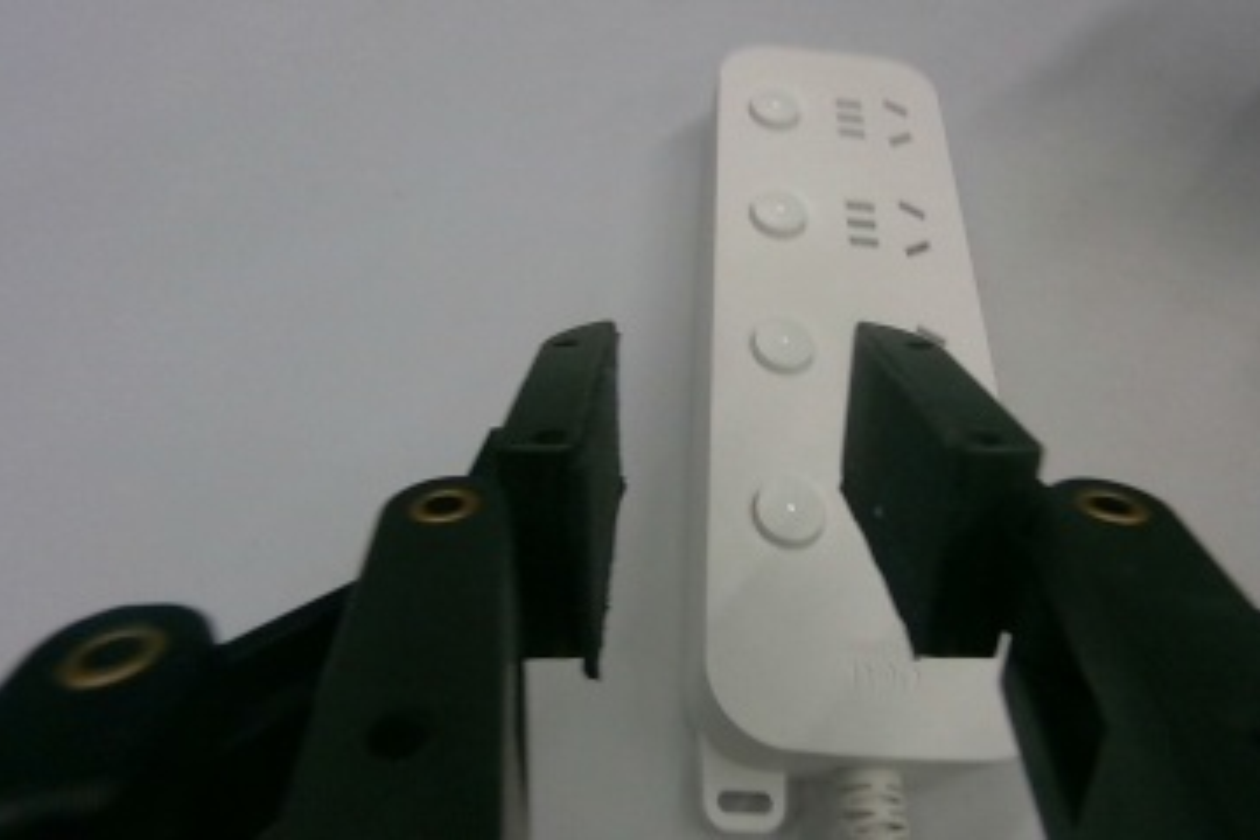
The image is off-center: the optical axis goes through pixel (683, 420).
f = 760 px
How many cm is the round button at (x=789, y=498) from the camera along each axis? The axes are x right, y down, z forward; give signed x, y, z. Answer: [2.2, 1.6, 15.9]
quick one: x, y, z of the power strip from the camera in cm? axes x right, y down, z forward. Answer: [4.1, -5.1, 20.1]
